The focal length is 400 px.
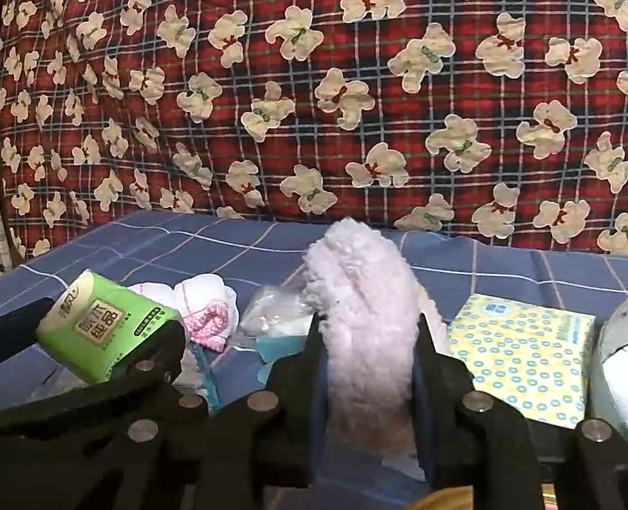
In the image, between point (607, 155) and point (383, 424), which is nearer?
point (383, 424)

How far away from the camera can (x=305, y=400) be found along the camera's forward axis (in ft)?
0.27

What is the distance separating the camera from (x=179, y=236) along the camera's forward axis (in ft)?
1.73

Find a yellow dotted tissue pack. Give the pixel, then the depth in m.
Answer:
(522, 348), 0.188 m

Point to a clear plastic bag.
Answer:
(273, 317)

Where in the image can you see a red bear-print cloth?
(424,36)

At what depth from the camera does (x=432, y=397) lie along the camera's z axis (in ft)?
0.26

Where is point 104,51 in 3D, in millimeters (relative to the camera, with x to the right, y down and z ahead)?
(-358, -321, 523)

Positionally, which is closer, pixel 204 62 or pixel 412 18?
pixel 412 18

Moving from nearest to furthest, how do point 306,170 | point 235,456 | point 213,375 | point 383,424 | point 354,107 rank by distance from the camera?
point 235,456 < point 383,424 < point 213,375 < point 354,107 < point 306,170

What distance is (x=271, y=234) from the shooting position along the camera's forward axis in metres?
0.52

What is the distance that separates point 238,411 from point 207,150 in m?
0.52

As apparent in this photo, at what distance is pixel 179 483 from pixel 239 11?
0.52 metres

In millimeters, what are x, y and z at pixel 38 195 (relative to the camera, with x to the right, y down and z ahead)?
(-636, -118, 738)

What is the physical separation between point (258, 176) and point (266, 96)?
4.37 inches

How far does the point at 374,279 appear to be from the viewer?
11.4 cm

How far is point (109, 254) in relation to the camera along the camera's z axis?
465 mm

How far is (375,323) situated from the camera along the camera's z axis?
107mm

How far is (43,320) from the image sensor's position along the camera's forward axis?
0.16 meters

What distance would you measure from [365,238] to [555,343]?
144 mm
